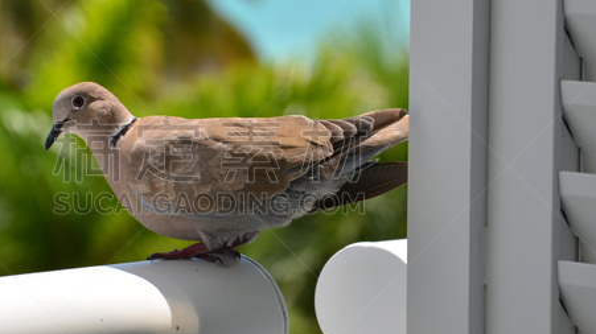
[request] Check whether the width of the collared dove is under 20 cm.
[reply] yes
[request] How far off is the collared dove from whoever took this picture in cm? Reply in plain English.
[reply] That's 93.5 cm.
